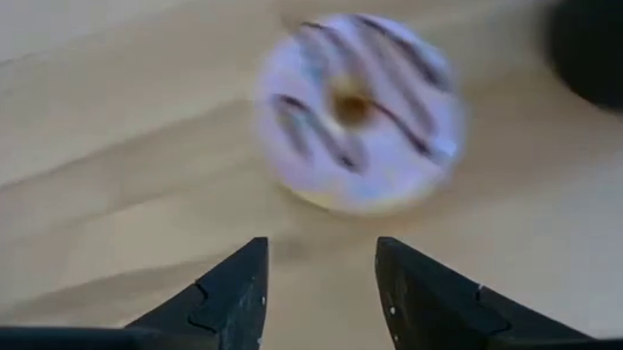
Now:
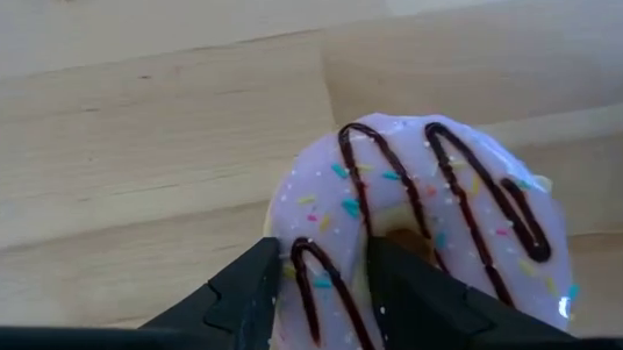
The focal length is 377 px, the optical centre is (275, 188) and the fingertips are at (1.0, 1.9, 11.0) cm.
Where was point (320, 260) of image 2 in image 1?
[299, 108]
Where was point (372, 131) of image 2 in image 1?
[321, 25]
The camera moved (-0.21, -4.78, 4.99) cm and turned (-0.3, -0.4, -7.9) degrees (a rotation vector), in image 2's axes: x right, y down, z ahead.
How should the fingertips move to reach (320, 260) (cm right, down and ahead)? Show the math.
Same point in image 1: (299, 108)
Lens distortion: small
Without the rotation = (299, 108) rotated by (0.3, 0.4, 7.9) degrees = (313, 110)
Disparity in y = 110 - 260 = -150 px
Pixels from centre = 110 - 188 = -78 px
Depth = (focal length × move down - pixels from centre × move ahead) / disparity = (377 × (-4.78) - (-78) × 4.99) / (-150) = (-1802.06 - (-389.22)) / (-150) = -1412.84 / (-150) = 9.4 cm
Right of the camera = (x - centre x) × depth / focal length = (320 - 275) × 9.4 / 377 = 1.1 cm
Down from the camera = (y - centre y) × depth / focal length = (260 - 188) × 9.4 / 377 = 1.8 cm
Offset = (right, down, depth) - fingertips = (1.1, 1.8, 9.4) - (1.0, 1.9, 11.0) = (0.1, -0.1, -1.6) cm
Would closing now pinch that exact spot? yes
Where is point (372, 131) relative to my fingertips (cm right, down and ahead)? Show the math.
Same point in image 1: (321, 25)
Lens distortion: small
Without the rotation = (321, 25) rotated by (0.3, 0.4, 7.9) degrees = (346, 31)
Disparity in y = 31 - 131 = -100 px
Pixels from centre = 31 - 188 = -157 px
Depth = (focal length × move down - pixels from centre × move ahead) / disparity = (377 × (-4.78) - (-157) × 4.99) / (-100) = (-1802.06 - (-783.43)) / (-100) = -1018.63 / (-100) = 10.2 cm
Right of the camera = (x - centre x) × depth / focal length = (372 - 275) × 10.2 / 377 = 2.6 cm
Down from the camera = (y - centre y) × depth / focal length = (131 - 188) × 10.2 / 377 = -1.5 cm
Offset = (right, down, depth) - fingertips = (2.6, -1.5, 10.2) - (1.0, 1.9, 11.0) = (1.6, -3.4, -0.8) cm
Would closing now pinch that exact spot? no
